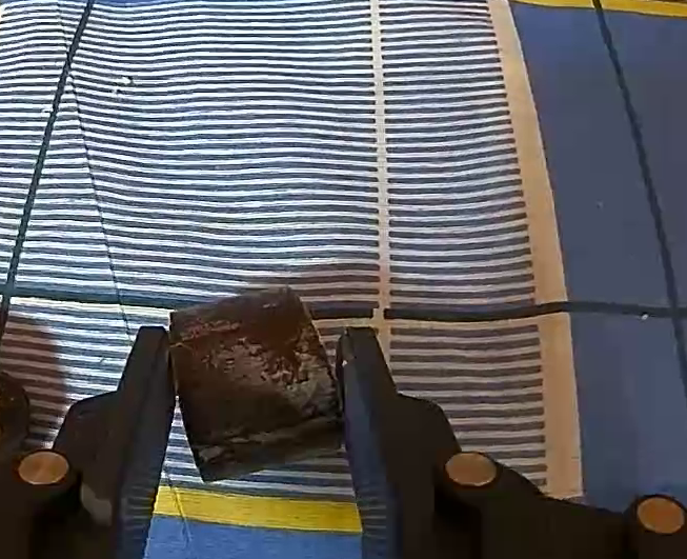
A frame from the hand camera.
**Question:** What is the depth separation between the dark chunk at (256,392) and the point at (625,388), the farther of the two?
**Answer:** Roughly 27 mm

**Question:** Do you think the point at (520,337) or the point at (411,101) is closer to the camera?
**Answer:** The point at (520,337)

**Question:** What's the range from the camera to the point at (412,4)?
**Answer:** Roughly 187 mm

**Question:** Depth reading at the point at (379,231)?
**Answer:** Roughly 157 mm

